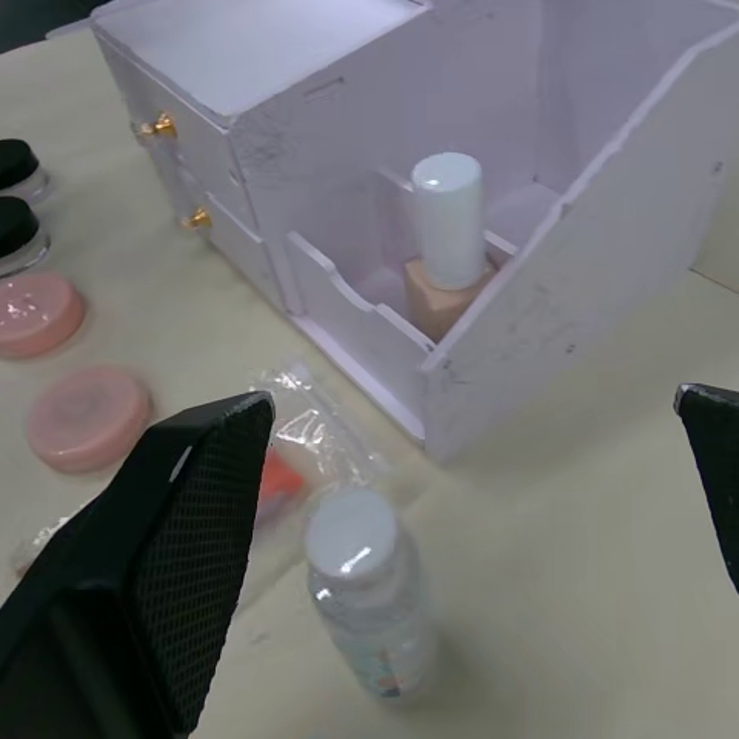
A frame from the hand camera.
<question>Okay, and how long is the white cap @ 447,180?</question>
<answer>47 millimeters</answer>
<question>Let's figure out how wide the white cap @ 447,180 is.</question>
<answer>23 millimeters</answer>
